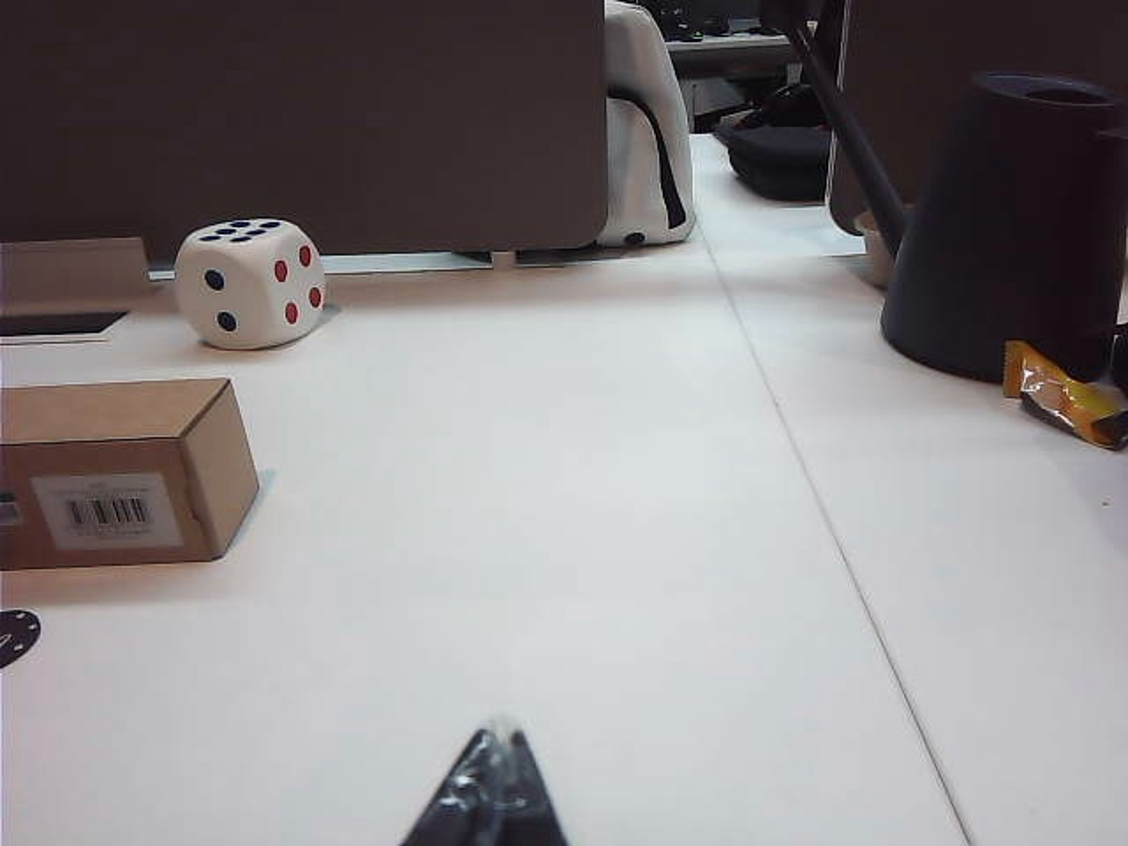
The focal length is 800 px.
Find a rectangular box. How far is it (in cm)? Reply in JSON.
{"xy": [118, 471], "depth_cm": 36.0}
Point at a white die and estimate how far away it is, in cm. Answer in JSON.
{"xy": [249, 286], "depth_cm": 58.3}
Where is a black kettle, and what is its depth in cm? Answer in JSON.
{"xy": [1009, 251], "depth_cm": 47.9}
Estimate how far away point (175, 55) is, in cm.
66.3
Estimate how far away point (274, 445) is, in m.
0.482
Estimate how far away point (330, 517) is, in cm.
41.1
